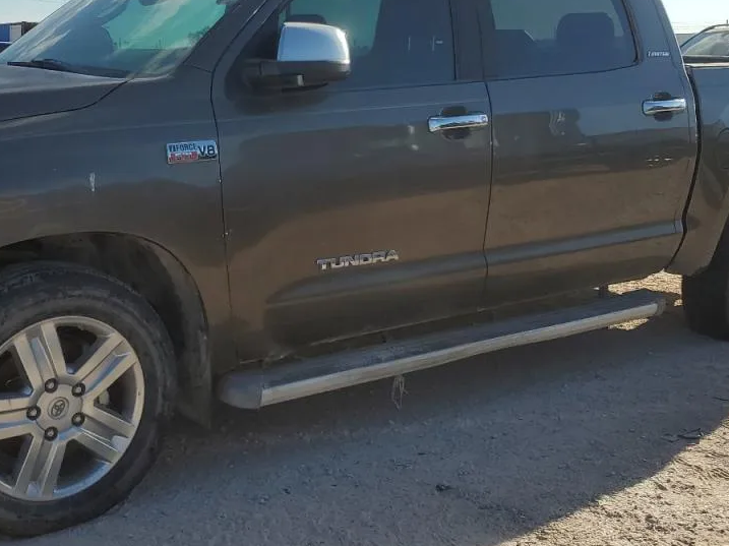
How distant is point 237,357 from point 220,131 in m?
0.82

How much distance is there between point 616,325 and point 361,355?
236 centimetres

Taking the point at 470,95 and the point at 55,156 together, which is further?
the point at 470,95

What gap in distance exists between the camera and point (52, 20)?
4.18 metres

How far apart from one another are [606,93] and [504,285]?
996 mm

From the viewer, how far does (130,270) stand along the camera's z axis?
340cm

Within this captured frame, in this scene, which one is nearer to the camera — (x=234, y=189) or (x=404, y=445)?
(x=234, y=189)

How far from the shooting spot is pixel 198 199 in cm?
322

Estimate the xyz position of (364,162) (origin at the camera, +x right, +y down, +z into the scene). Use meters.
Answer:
(0.00, -0.41, 3.58)

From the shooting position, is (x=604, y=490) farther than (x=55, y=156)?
Yes

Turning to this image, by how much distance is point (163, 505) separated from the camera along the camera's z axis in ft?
11.0

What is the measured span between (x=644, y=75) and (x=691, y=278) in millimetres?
1277

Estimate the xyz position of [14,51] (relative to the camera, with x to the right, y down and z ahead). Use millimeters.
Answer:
(-1488, -942, 4012)

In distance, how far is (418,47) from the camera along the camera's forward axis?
3854 mm

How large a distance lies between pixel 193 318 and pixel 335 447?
851 millimetres

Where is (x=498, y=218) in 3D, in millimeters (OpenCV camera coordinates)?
(543, -227, 4048)

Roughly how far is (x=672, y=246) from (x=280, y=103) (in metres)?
2.31

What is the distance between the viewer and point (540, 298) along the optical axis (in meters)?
4.41

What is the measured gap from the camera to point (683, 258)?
16.3ft

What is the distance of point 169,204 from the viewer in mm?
3160

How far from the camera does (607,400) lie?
4.51 meters
